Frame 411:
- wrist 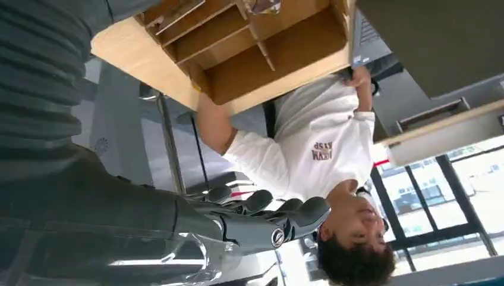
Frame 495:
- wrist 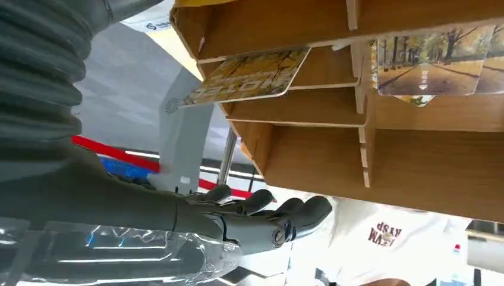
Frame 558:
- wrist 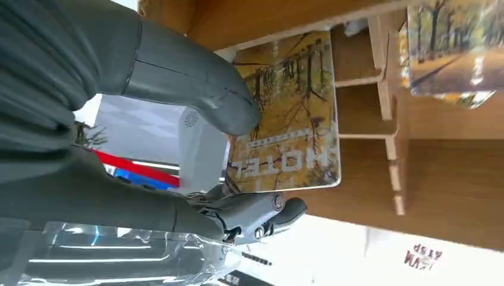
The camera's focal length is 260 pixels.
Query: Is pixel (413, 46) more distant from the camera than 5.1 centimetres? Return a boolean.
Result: True
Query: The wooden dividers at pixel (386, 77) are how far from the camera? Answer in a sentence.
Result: From the viewpoint of this photo, the wooden dividers at pixel (386, 77) are 9 centimetres away.
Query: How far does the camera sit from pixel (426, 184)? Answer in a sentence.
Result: The camera's distance to pixel (426, 184) comes out to 15 centimetres.
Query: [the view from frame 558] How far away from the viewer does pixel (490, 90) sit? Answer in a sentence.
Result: Pixel (490, 90) has a depth from the camera of 11 centimetres.
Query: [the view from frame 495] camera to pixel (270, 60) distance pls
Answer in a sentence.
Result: Pixel (270, 60) is at a depth of 12 centimetres.
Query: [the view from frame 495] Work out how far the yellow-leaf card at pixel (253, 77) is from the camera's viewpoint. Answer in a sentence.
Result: The z-distance from the camera to the yellow-leaf card at pixel (253, 77) is 11 centimetres.
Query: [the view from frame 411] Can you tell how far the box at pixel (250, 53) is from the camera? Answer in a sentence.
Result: The box at pixel (250, 53) has a depth from the camera of 34 centimetres.
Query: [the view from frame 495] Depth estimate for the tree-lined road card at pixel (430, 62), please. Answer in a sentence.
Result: The range from the camera to the tree-lined road card at pixel (430, 62) is 14 centimetres.
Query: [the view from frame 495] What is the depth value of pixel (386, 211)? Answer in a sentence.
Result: Looking through the camera, pixel (386, 211) is about 61 centimetres away.
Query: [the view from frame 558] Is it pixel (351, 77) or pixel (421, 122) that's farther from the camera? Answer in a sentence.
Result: Between pixel (421, 122) and pixel (351, 77), the one that lies farther from the camera is pixel (421, 122).
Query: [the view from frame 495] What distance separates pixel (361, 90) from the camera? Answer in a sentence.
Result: Measured from the camera, pixel (361, 90) is 13 centimetres away.
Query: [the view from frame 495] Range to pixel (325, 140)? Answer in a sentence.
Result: Looking through the camera, pixel (325, 140) is about 22 centimetres away.
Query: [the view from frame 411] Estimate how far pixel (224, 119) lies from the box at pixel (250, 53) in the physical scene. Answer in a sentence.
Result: distance from the box at pixel (250, 53) to pixel (224, 119) is roughly 29 centimetres
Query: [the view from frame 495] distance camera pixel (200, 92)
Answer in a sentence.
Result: Pixel (200, 92) appears at a camera distance of 12 centimetres.
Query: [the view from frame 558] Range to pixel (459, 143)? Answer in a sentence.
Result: The z-distance from the camera to pixel (459, 143) is 14 centimetres.
